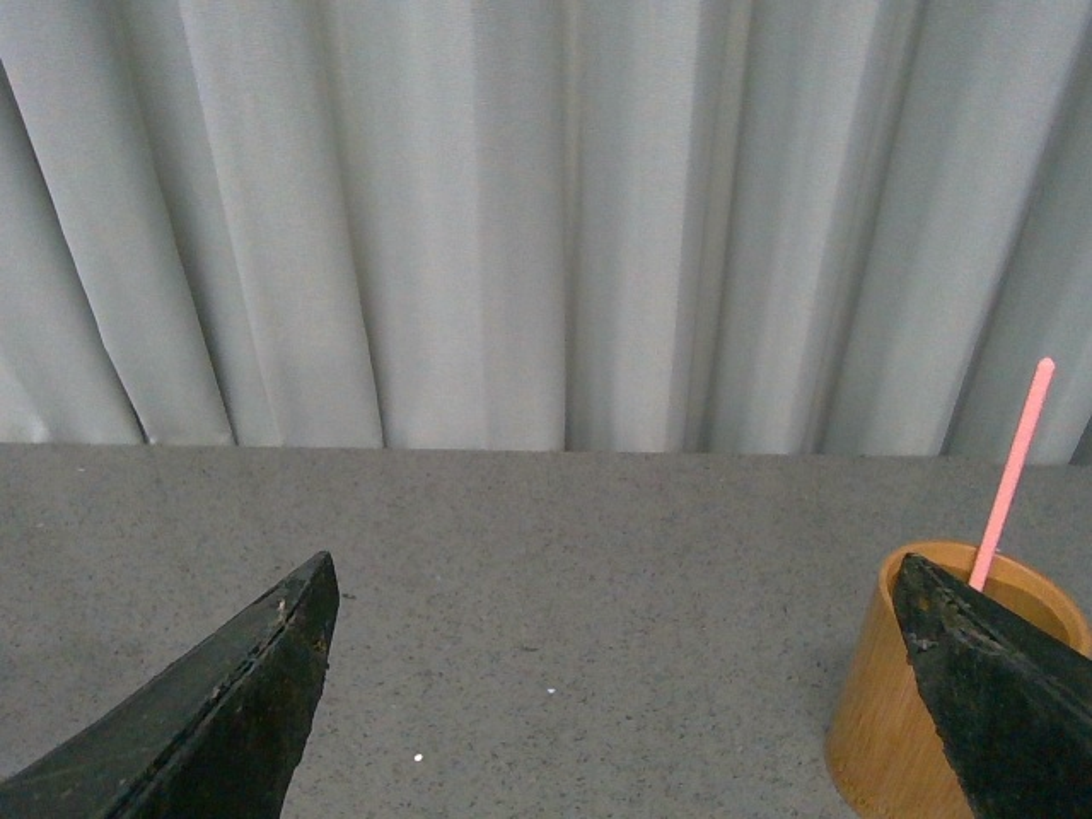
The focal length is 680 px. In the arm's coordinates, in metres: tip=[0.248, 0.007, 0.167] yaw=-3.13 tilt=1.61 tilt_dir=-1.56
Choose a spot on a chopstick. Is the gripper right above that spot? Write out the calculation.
Chopstick: pixel (1009, 476)
Going straight down, the gripper lands: below the picture
Gap right in the picture ≈ 0.206 m
Gap up in the picture ≈ 0.192 m
Picture right, in the arm's axes = (cos(yaw), sin(yaw)) = (cos(-3.13), sin(-3.13)) = (-1.000, -0.012)
Picture up, in the arm's axes = (-sin(yaw), cos(yaw)) = (0.012, -1.000)
Move = gap right * picture right + gap up * picture up = 0.206 * (-1.000, -0.012) + 0.192 * (0.012, -1.000) = (-0.204, -0.194) m
Goal = tip + move = (0.248, 0.007) + (-0.204, -0.194) = (0.044, -0.187) m
Distance to move = sqrt((-0.204)^2 + (-0.194)^2) = 0.282 m
Lined up (within 0.02 m)? 0.282 >= 0.02, so no
